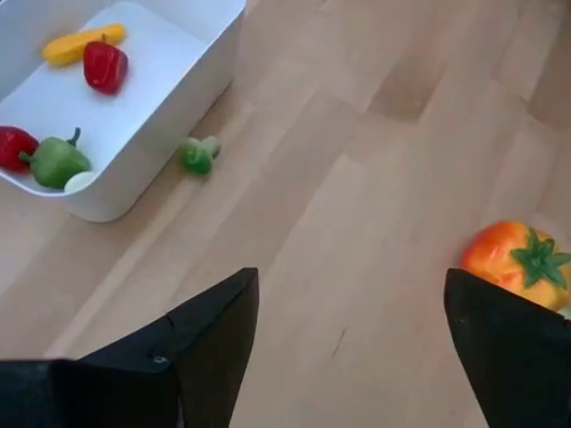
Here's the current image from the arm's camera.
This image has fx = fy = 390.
Determine whether the spot at (x=515, y=155) or the spot at (x=75, y=124) is closer to the camera. Reply in plain English. The spot at (x=75, y=124) is closer to the camera.
Give the depth of the spot at (x=415, y=318) relative to the camera. Reply in plain English. The spot at (x=415, y=318) sits about 11.8 inches away.
How much distance separates the camera from the spot at (x=490, y=209)? Reply in plain English. 13.3 inches, roughly.
Which is at less depth: the spot at (x=193, y=35) or the spot at (x=425, y=344)? Reply in plain English. The nearer one is the spot at (x=425, y=344).
Camera-to-spot at (x=363, y=231) range? Reply in plain English. Looks like 12.5 inches.
What is the distance between the spot at (x=425, y=344) and the spot at (x=515, y=155), measured point to point? Reply in plain English. ~8.2 inches
From the spot at (x=193, y=35), how far is the spot at (x=363, y=231)? Reply in plain English. My estimate is 8.9 inches.
